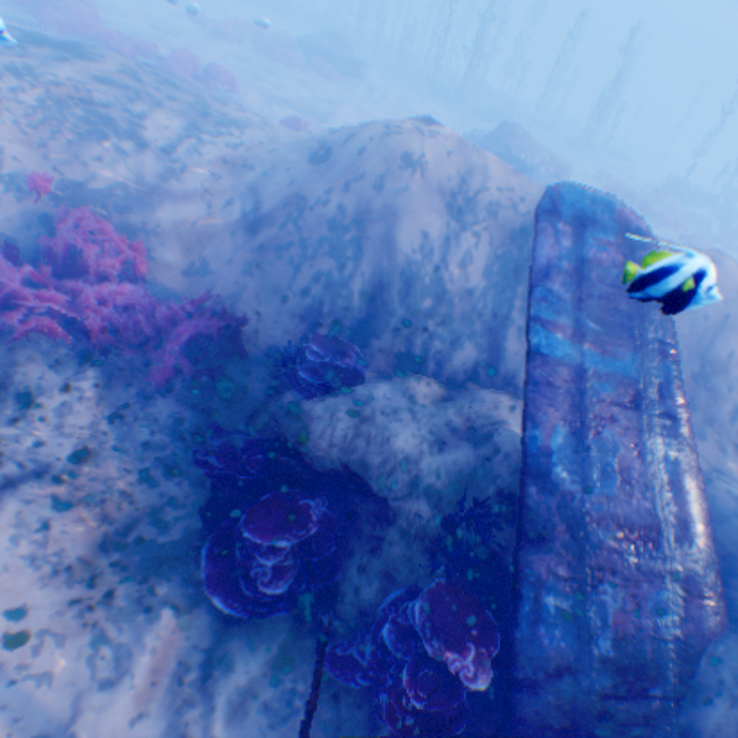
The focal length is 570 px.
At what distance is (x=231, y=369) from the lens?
27.5 ft

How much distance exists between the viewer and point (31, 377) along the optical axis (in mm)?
7522

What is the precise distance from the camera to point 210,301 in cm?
885

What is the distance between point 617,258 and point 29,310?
7332 mm

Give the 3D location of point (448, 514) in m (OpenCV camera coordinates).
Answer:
(0.89, 1.60, 6.11)

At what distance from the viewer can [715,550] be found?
21.1 ft

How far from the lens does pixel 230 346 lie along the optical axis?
8.56m

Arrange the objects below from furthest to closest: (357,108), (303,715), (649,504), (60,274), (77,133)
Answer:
1. (357,108)
2. (77,133)
3. (60,274)
4. (649,504)
5. (303,715)

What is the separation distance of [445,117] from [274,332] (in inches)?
1082

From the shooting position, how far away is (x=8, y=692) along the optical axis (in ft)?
16.6

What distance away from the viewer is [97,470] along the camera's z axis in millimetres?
7031

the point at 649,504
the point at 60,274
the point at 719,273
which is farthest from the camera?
the point at 719,273

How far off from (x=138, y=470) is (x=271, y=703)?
3189 millimetres

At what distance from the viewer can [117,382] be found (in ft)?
25.6

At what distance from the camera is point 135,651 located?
18.3 ft

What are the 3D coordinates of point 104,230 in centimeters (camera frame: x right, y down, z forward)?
(-366, -192, 860)

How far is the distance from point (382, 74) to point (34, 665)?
127ft

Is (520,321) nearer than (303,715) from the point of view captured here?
No

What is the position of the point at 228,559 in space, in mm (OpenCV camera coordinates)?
(-1539, 2138, 6443)

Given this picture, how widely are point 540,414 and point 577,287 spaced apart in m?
1.63

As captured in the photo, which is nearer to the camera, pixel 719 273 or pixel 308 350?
pixel 308 350

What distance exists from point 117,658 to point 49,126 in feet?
26.3
